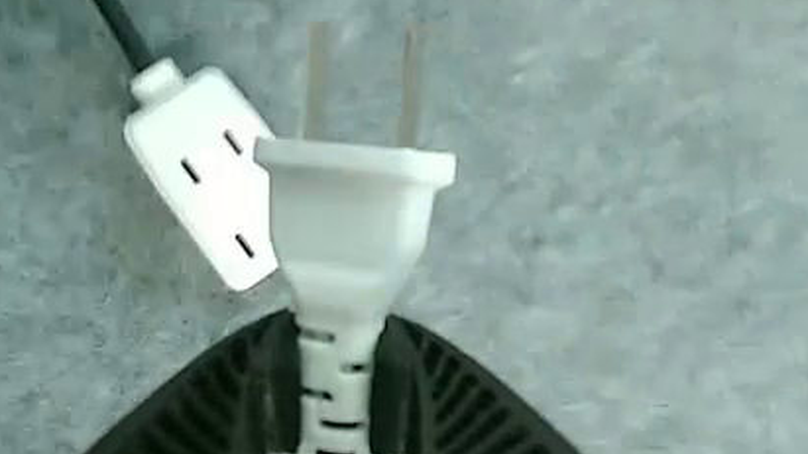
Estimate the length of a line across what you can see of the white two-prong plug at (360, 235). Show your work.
Physical size ~ 2.1 cm
Opposite edges: (275, 249), (429, 224)
Size in the image = sqrt((429 - 275)**2 + (249 - 224)**2) = 156 px
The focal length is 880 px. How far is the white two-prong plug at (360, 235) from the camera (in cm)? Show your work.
Distance = focal length * physical size / size in the image = 880 * 2.1 / 156 = 11.8 cm
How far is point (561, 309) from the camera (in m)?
0.237
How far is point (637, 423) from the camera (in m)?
0.240
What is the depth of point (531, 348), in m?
0.236
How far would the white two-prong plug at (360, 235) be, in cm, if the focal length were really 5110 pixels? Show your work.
Distance = focal length * physical size / size in the image = 5110 * 2.1 / 156 = 68.8 cm
